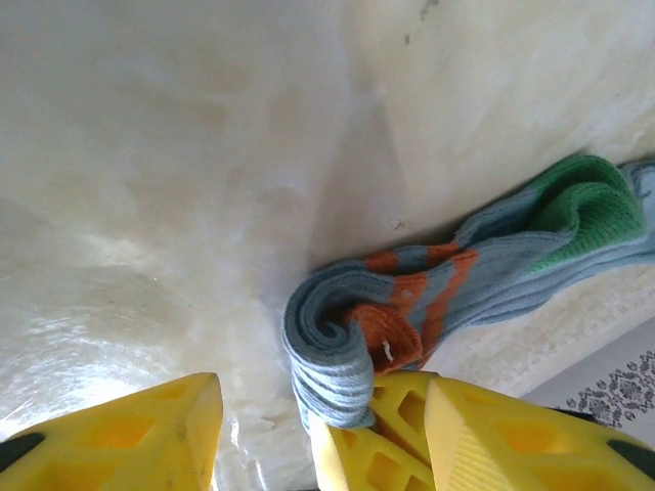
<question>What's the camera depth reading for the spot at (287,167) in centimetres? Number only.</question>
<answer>8.3</answer>
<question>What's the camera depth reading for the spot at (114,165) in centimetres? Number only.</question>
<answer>6.6</answer>
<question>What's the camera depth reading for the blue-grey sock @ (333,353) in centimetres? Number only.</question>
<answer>10.6</answer>
